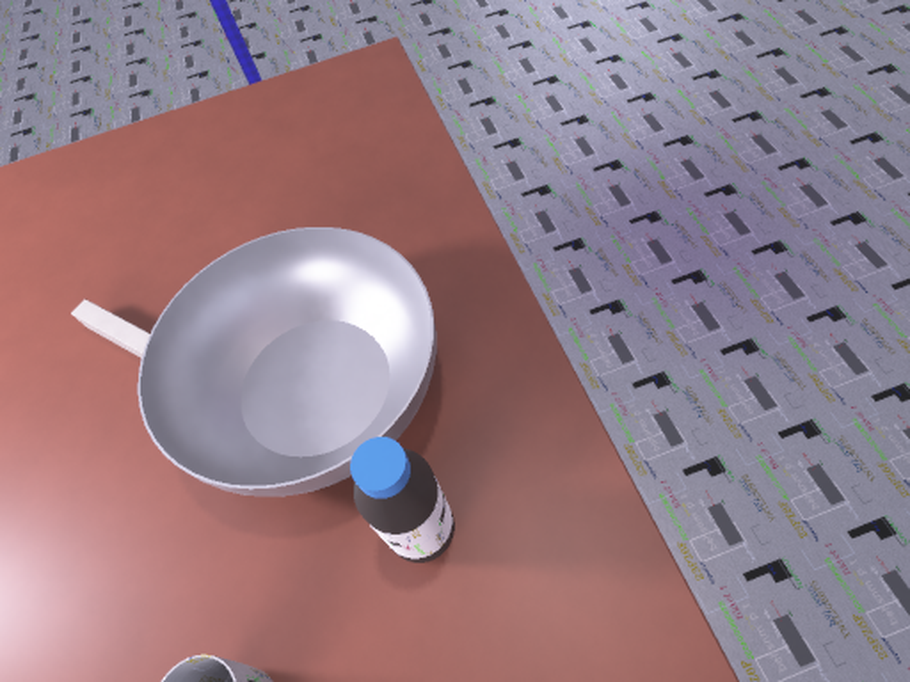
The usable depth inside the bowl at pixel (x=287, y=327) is 6.7 centimeters.
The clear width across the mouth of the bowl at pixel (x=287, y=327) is 21.5 centimeters.
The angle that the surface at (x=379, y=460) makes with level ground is 0 deg.
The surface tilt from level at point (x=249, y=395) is 1 deg.
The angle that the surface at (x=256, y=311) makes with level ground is 40 deg.
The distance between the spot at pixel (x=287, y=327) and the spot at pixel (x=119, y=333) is 14.3 centimeters.
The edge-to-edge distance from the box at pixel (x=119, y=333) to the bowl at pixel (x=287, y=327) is 4.2 centimeters.
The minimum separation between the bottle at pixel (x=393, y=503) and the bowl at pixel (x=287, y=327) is 1.6 centimeters.
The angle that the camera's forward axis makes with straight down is 33 deg.
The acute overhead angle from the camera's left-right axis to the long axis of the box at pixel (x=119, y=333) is 30 deg.
